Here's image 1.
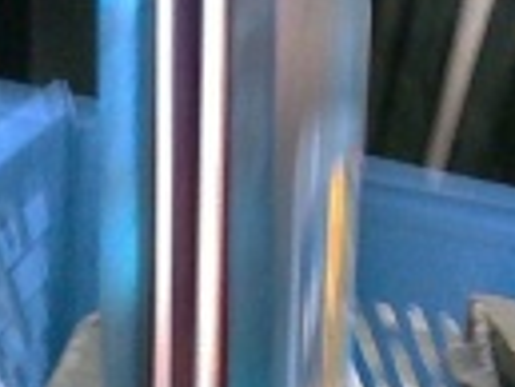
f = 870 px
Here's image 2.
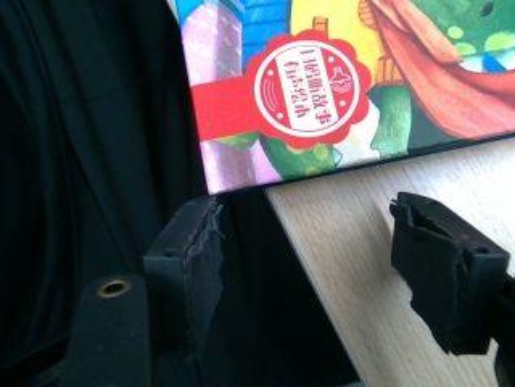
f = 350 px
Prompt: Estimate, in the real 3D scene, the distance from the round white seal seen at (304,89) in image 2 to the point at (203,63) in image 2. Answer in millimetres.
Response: 35

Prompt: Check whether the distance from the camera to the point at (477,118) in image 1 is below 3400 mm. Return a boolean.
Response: true

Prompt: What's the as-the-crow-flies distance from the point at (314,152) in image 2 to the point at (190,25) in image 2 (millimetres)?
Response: 62

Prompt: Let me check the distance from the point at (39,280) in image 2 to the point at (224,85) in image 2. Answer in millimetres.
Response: 158

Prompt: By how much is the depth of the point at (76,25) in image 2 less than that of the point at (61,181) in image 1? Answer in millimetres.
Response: 51

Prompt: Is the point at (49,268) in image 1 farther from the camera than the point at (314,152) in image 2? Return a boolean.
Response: true

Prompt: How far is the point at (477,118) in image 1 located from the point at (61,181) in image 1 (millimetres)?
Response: 1844

